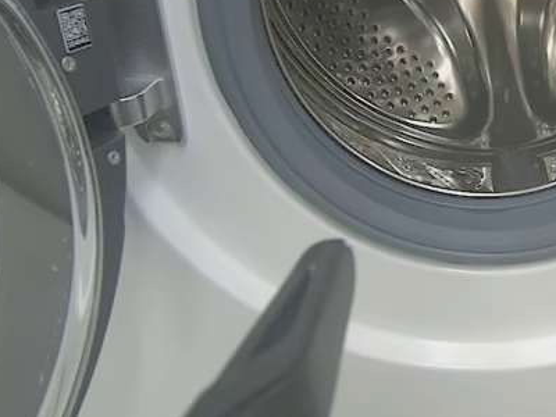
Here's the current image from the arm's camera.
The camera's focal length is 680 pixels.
**Question:** Find the distance between the surface at (453,184) and the camera. (in centimeters)
**Answer:** 46.3

**Question:** From the camera, how far is the surface at (538,252), in centimeters?
**Answer:** 44.3

**Question:** If I'm looking through this camera, how far away is the surface at (139,353), in centimeters?
**Answer:** 52.4

**Question:** The surface at (82,356) or the surface at (295,192): which one is farther away from the camera?
**Answer:** surface at (295,192)

**Question:** Depth reading at the surface at (146,299), in centimeters?
**Answer:** 49.8

**Question:** Where along the depth axis is the surface at (14,300), counting from the camera, in centimeters?
**Answer:** 32.1

